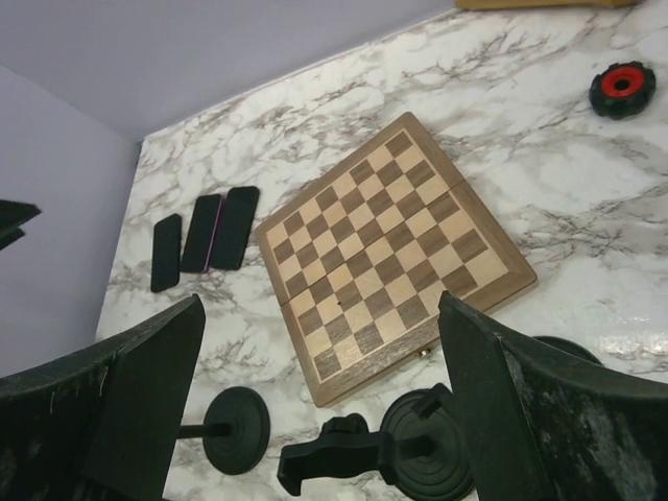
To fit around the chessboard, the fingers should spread 28.6 cm.
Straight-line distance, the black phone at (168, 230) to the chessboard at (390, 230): 47.7 cm.
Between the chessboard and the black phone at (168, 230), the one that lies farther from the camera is the black phone.
